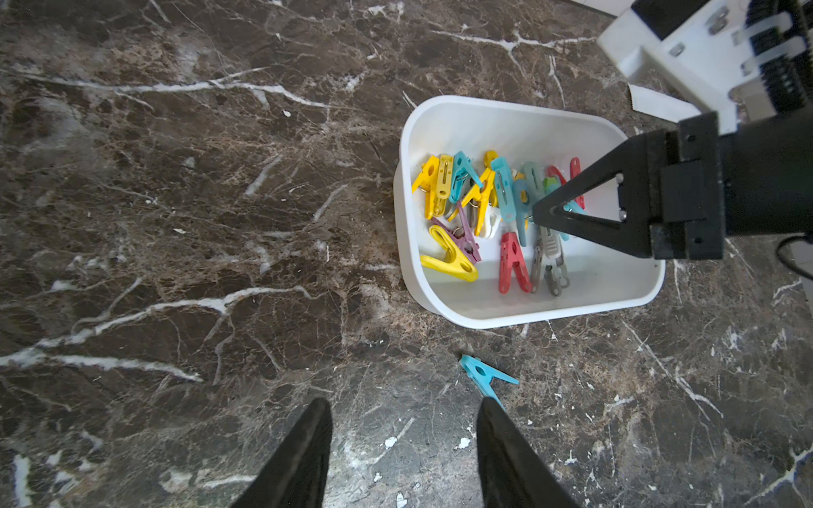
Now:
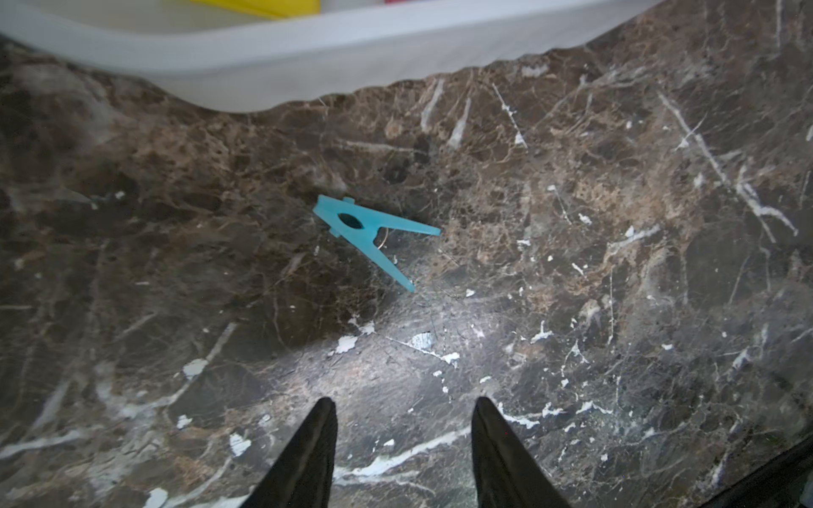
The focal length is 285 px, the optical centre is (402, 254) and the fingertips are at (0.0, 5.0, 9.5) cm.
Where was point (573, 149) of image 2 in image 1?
[581, 345]
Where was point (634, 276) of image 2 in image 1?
[622, 428]
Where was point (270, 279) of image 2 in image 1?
[433, 395]
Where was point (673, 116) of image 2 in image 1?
[631, 333]
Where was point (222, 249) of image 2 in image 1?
[415, 375]
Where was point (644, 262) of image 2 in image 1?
[627, 419]
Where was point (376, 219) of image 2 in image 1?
[490, 371]
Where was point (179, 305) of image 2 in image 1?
[391, 402]
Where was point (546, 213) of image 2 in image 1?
[569, 379]
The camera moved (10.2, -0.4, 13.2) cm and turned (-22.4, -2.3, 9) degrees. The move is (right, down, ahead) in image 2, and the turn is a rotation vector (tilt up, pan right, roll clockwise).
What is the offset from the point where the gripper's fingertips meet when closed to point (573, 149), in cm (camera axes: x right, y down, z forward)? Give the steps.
Match in image 1: (581, 345)
Lens distortion: small, but non-square pixels can throw off triangulation
Estimated depth: about 15.5 cm
Right of the camera: about 9.4 cm
Down from the camera: about -5.4 cm
From the fingertips = (right, down, depth) - fingertips = (9.4, -5.4, 15.5) - (0.0, 5.0, 9.5) = (9.4, -10.4, 6.0) cm
Between the fingers? no
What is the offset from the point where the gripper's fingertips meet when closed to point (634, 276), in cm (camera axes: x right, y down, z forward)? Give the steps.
Match in image 1: (622, 428)
Lens distortion: small
With the camera's turn undone = (622, 428) rotated by (22.4, 2.3, -9) degrees = (627, 270)
Disparity in x = 627 - 634 = -7 px, too small to triangulate
Estimated depth: about 17.8 cm
Right of the camera = (x - centre x) * depth / focal length = (634 - 402) * 17.8 / 285 = 14.5 cm
Down from the camera = (y - centre y) * depth / focal length = (276 - 254) * 17.8 / 285 = 1.4 cm
From the fingertips = (right, down, depth) - fingertips = (14.5, 1.4, 17.8) - (0.0, 5.0, 9.5) = (14.5, -3.6, 8.3) cm
Between the fingers? no
